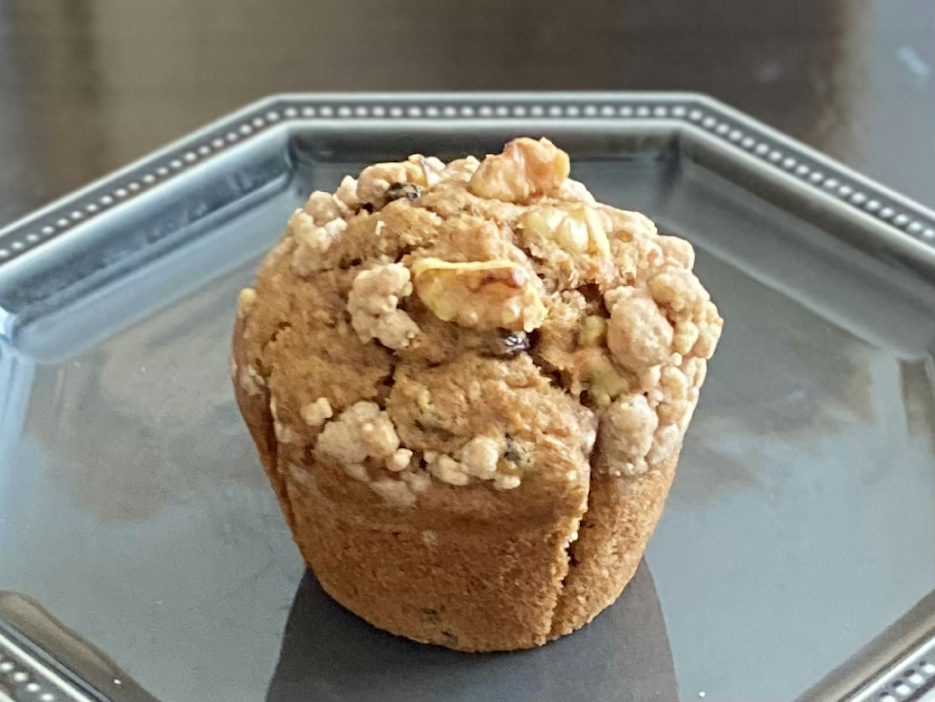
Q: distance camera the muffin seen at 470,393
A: approx. 28.9 centimetres
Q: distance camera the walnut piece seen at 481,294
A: approx. 28.9 centimetres
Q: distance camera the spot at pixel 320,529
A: approx. 31.4 centimetres
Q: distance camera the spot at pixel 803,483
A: approx. 35.0 centimetres
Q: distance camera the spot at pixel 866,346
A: approx. 38.1 centimetres
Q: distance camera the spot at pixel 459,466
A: approx. 28.6 centimetres
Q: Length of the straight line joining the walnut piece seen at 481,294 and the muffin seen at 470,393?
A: approx. 1.5 centimetres
